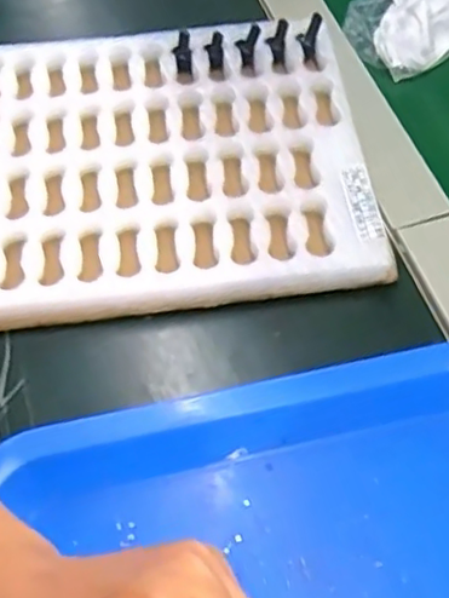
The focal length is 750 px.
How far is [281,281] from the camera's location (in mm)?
391

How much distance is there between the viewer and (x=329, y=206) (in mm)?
408

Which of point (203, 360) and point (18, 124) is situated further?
point (18, 124)

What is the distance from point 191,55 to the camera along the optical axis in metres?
0.46

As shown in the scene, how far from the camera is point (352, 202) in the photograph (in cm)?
40.5

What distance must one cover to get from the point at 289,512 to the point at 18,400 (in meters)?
0.14

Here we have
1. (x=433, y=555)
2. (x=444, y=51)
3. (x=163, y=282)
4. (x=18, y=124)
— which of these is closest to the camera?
(x=433, y=555)

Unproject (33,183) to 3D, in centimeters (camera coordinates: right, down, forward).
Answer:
(-10.7, -6.5, 41.3)

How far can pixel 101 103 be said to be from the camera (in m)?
0.44

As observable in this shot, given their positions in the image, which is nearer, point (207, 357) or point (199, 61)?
point (207, 357)

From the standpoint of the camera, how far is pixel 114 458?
1.117 feet

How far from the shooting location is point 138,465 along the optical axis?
34.5cm

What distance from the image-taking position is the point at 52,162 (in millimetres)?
421

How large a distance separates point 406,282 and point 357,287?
2.8cm

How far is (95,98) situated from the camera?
17.37 inches

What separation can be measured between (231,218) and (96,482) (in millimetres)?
156

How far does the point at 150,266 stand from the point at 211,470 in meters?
0.11

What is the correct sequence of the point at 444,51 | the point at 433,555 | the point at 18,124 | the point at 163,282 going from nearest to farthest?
1. the point at 433,555
2. the point at 163,282
3. the point at 18,124
4. the point at 444,51

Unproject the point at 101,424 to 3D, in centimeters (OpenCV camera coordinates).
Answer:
(-5.5, 5.5, 34.2)

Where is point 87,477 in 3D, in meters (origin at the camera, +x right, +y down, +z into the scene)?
(-0.060, 0.078, 0.339)

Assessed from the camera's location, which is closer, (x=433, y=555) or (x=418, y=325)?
(x=433, y=555)

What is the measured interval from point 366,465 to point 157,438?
0.10 meters

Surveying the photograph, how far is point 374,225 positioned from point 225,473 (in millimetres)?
148
